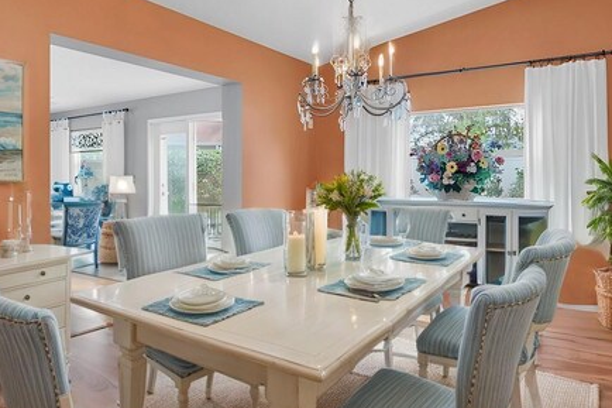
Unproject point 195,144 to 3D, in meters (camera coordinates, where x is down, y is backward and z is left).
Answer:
(-0.86, -6.38, 1.59)

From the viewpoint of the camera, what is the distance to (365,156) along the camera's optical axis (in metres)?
4.66

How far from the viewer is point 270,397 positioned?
3.85 feet

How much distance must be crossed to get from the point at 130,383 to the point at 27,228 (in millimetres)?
1566

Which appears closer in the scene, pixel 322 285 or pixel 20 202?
pixel 322 285

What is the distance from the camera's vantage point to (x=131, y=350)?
5.02 ft

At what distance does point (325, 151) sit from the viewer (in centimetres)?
507

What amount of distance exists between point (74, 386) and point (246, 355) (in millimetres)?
1935

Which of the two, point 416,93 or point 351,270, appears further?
point 416,93

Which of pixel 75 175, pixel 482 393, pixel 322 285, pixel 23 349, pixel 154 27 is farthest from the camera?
pixel 75 175

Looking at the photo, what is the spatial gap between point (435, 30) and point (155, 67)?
2.71 m

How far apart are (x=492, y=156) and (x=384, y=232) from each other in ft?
4.05

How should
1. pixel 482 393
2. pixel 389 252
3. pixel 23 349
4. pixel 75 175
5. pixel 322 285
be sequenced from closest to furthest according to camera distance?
pixel 23 349
pixel 482 393
pixel 322 285
pixel 389 252
pixel 75 175

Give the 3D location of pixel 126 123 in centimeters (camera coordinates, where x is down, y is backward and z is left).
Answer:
(-127, -694, 282)

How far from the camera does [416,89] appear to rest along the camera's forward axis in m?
4.52

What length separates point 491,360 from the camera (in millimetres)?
1152

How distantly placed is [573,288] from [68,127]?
786 cm

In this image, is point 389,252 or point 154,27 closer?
point 389,252

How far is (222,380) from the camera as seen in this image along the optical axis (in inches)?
105

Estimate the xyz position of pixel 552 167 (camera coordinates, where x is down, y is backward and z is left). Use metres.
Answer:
(-0.32, -3.82, -2.10)

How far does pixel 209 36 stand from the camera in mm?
3696

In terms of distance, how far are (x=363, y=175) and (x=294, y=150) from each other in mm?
2729

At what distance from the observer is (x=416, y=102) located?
451 cm
